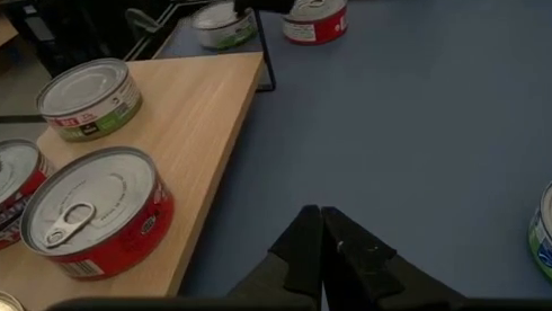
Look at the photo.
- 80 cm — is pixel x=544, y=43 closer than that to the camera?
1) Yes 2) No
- 1) Yes
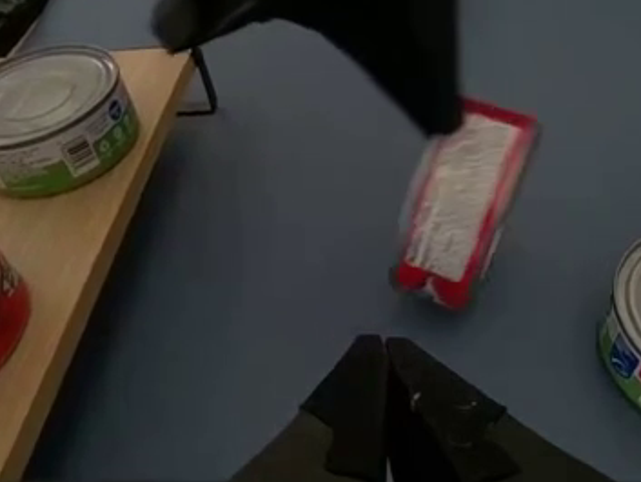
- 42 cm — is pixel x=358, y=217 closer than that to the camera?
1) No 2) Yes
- 2) Yes
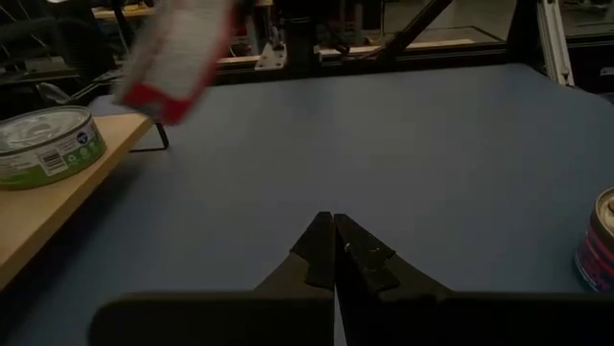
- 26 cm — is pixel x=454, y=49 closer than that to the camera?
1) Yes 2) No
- 2) No
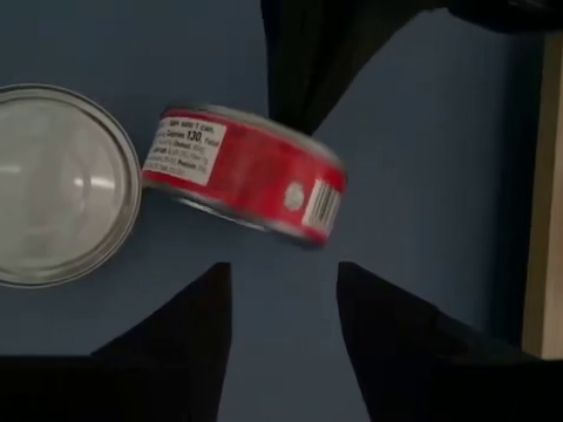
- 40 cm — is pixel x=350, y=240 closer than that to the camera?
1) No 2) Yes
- 2) Yes
